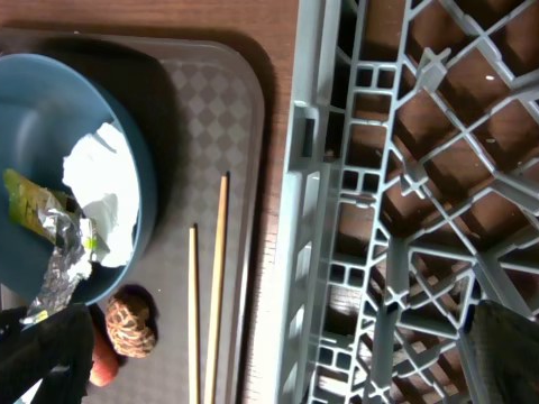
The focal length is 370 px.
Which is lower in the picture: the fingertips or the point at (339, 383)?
The point at (339, 383)
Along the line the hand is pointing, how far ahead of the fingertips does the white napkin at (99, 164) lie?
Roughly 0.196 m
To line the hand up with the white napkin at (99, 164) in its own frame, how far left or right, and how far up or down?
Left by 0.147 m / down by 0.021 m
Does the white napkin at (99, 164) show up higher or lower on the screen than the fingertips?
Higher
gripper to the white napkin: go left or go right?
Left
